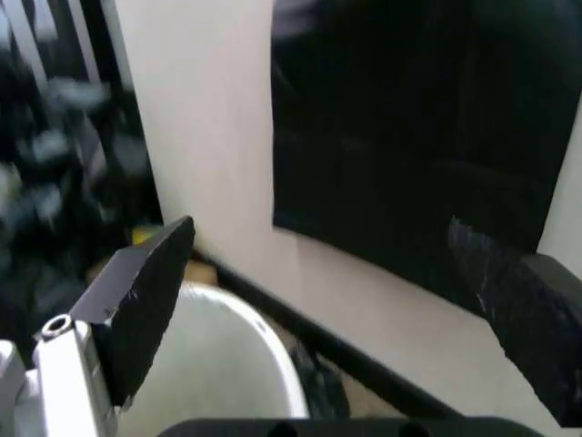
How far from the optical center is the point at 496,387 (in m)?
0.524

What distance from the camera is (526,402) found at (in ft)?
1.535

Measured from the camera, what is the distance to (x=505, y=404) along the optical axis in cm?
50.5
